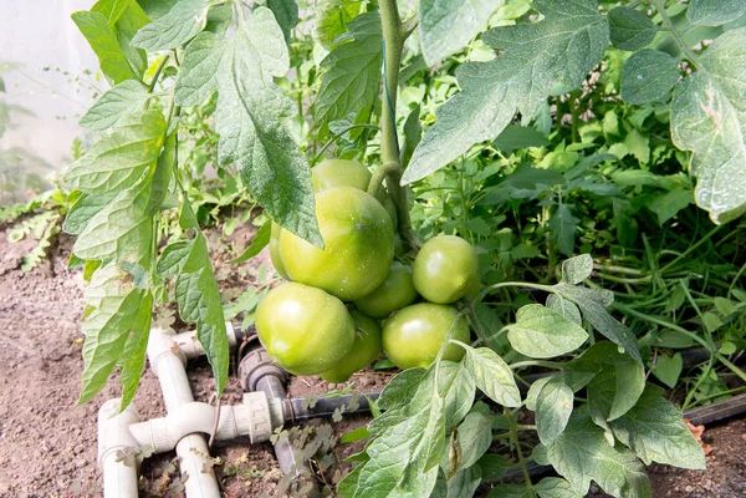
camera range gap the black rubber hose located at column 327, row 406 over the cluster of green tomatoes located at column 361, row 286 (m) ... 0.376
closest to lens, the white pvc pipe located at column 205, row 423 or the tomato leaf located at column 253, row 117 ... tomato leaf
distance from the tomato leaf located at column 253, row 117 to the cluster of green tomatoes located at column 361, row 286 (m) ... 0.160
the spot at column 59, row 341 vs the spot at column 123, row 15 farther ... spot at column 59, row 341
the green tomato located at column 343, row 245 depth from viewpoint (m) ... 0.723
straight-line distance the green tomato located at column 343, row 245 to the white pvc pipe located at column 205, row 423 (m) ... 0.433
